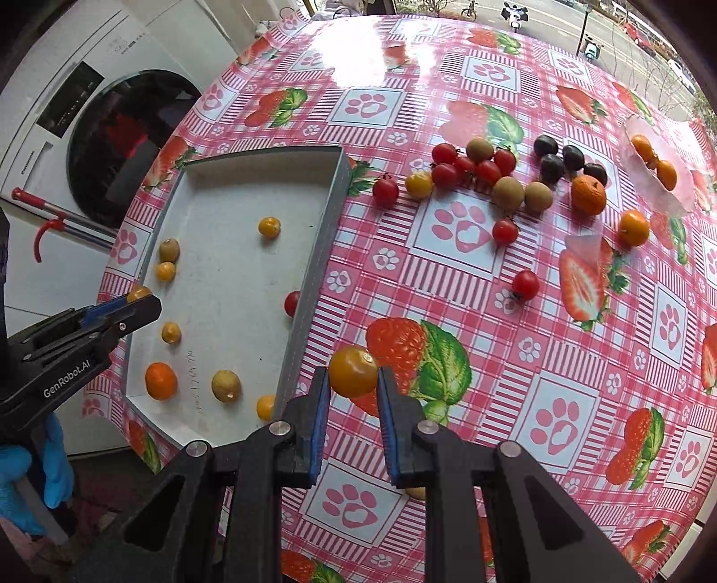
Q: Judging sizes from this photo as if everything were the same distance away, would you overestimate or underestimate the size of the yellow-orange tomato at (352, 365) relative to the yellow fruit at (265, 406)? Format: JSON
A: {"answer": "overestimate"}
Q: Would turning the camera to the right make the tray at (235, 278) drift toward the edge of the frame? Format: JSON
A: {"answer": "yes"}
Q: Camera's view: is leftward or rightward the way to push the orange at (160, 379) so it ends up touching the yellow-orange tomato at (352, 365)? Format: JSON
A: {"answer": "rightward"}
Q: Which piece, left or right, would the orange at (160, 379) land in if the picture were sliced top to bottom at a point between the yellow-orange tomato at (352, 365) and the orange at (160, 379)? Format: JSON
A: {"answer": "left"}
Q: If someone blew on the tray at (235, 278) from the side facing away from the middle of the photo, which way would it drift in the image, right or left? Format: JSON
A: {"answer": "right"}
